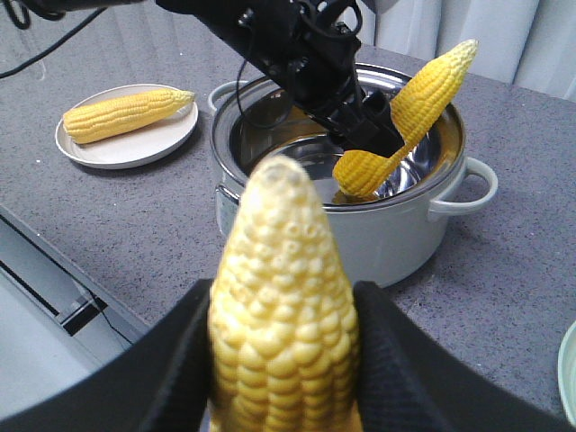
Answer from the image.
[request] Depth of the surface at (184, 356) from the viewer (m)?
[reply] 0.08 m
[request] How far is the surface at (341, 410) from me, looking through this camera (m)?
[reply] 0.10 m
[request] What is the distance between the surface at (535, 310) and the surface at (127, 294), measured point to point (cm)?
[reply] 39 cm
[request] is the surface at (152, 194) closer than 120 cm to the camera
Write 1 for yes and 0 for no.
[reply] 1
